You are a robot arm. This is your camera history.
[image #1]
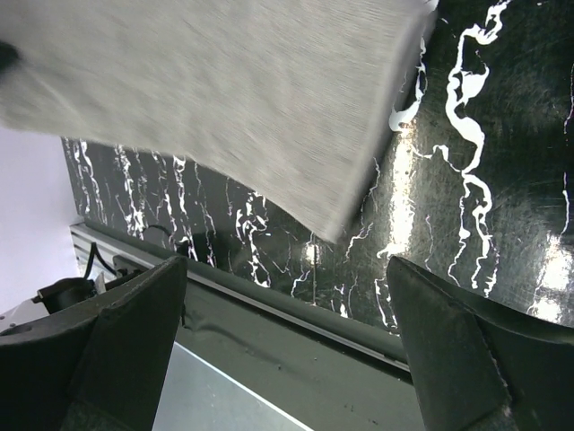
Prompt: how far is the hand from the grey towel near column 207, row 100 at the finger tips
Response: 23.0 cm, roughly.

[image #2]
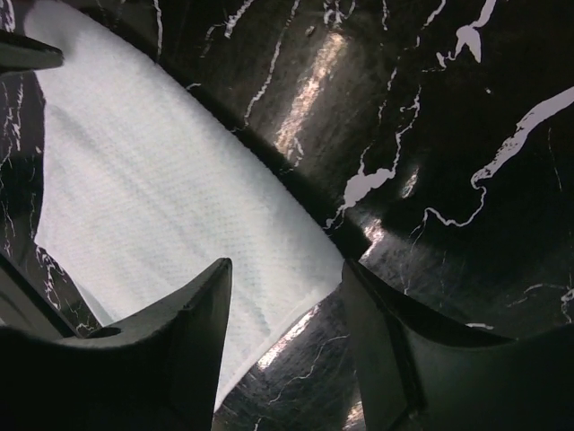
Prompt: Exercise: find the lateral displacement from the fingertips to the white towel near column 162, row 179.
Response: My estimate is 8.0 cm to the left.

